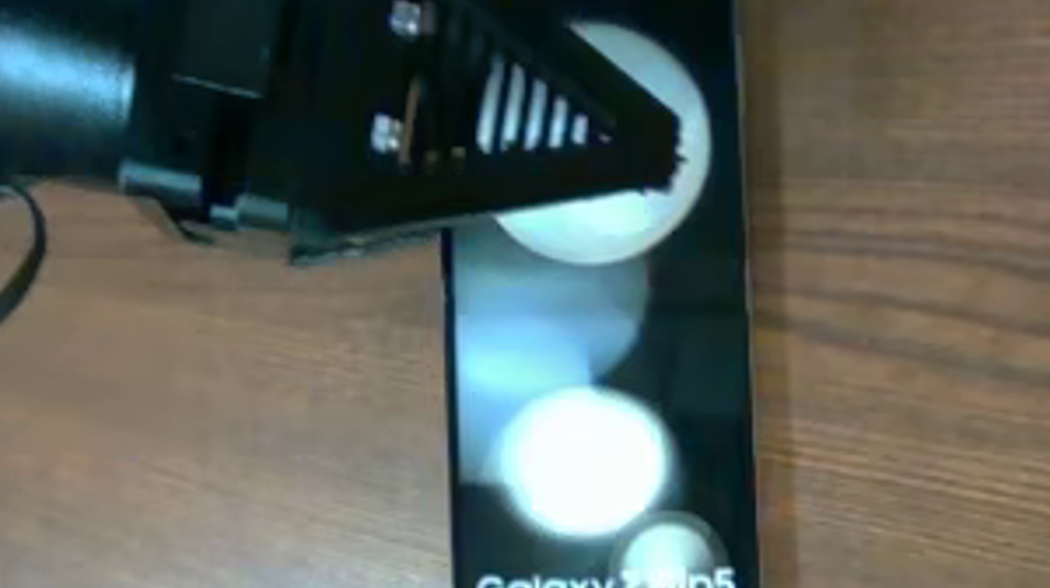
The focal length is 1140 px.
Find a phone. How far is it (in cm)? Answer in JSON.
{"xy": [600, 285], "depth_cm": 26.6}
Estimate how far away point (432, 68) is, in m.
0.21
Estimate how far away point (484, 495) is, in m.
0.27
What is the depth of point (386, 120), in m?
0.21
